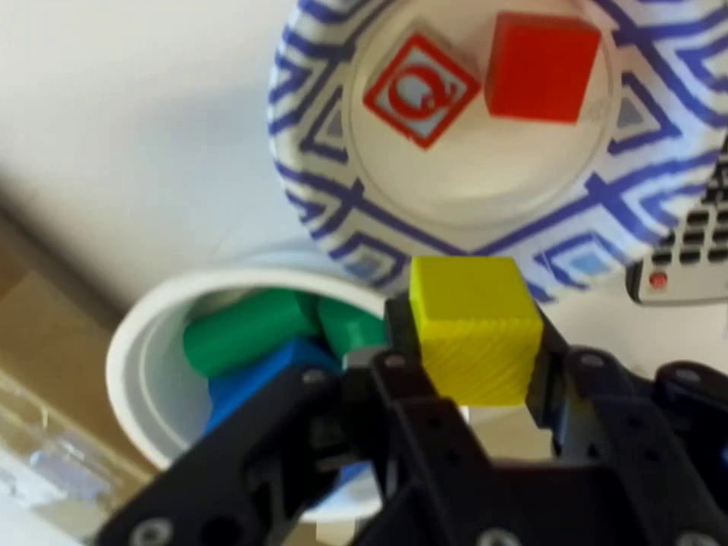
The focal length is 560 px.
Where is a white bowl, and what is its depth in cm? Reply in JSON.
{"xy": [161, 386], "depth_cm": 23.9}
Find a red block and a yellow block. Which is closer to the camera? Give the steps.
Red block: pixel (541, 68), depth ≈ 18.7 cm
Yellow block: pixel (478, 359), depth ≈ 14.6 cm
Depths: 14.6 < 18.7
Answer: yellow block
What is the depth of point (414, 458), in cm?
8.8
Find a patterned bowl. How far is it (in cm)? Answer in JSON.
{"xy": [482, 182], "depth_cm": 23.1}
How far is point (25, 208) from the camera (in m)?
0.258
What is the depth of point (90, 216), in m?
0.259
